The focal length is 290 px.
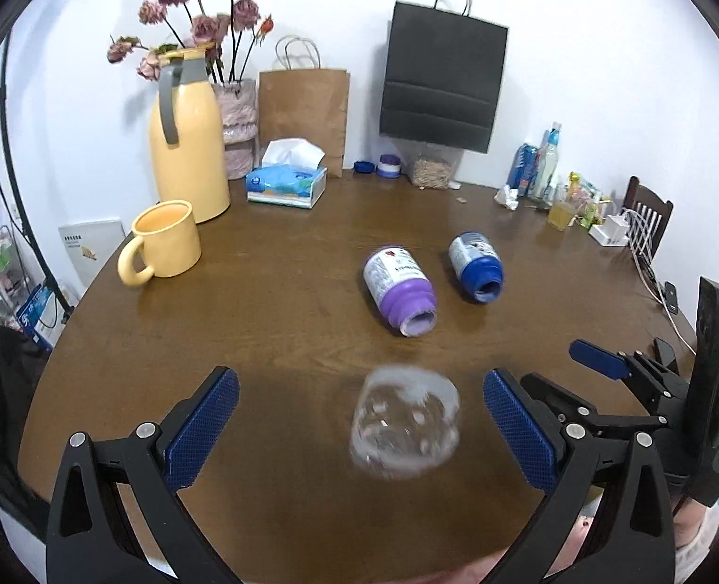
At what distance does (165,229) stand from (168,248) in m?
0.028

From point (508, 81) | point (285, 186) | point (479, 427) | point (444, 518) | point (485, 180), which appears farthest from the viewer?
point (485, 180)

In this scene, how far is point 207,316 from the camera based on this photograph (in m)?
0.305

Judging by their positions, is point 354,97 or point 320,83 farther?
point 354,97

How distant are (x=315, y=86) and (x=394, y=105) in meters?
0.179

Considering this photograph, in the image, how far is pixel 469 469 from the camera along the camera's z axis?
0.688ft

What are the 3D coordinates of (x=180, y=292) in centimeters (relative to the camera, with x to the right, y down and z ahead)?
(-23.1, 0.1, 32.5)

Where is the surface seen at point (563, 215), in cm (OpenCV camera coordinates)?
(52.6, -19.3, 59.4)

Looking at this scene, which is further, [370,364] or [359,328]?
[359,328]

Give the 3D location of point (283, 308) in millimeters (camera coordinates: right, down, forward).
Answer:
(-88, 20, 329)

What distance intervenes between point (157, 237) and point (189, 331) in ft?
0.426

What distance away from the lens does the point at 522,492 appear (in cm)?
18.8

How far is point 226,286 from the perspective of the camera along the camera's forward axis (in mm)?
345

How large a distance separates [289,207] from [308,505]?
1.541 ft

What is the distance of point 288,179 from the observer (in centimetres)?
48.2

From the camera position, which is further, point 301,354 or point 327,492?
point 301,354

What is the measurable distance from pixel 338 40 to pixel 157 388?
72.0 cm

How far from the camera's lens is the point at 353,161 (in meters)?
0.700

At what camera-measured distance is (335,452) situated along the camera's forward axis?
0.217 metres

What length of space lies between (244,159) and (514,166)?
0.733 metres

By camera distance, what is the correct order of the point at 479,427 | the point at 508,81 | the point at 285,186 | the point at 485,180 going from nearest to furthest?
the point at 479,427
the point at 285,186
the point at 508,81
the point at 485,180

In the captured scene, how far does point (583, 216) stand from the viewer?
684 millimetres

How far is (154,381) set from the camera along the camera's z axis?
0.231 m
